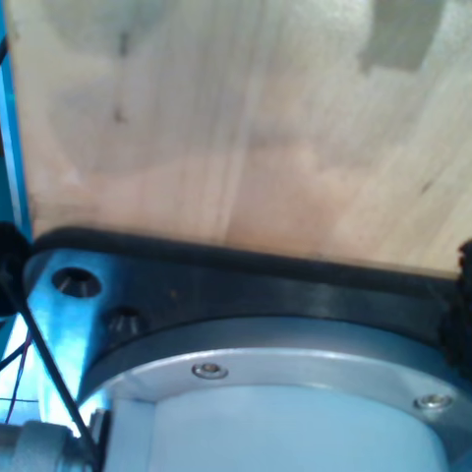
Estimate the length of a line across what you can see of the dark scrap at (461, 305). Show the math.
True size ≈ 2.7 cm
Edge pixels: (461, 245), (461, 372)
Apparent size = 372 - 245 = 127 px
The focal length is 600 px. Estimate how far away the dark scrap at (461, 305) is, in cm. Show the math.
Distance from the camera = focal length · true size / apparent size = 600 · 2.7 / 127 = 12.8 cm
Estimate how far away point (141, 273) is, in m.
0.134
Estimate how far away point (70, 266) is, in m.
0.135
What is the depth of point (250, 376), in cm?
14.2
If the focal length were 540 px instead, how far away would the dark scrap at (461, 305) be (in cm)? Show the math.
Distance from the camera = focal length · true size / apparent size = 540 · 2.7 / 127 = 11.5 cm
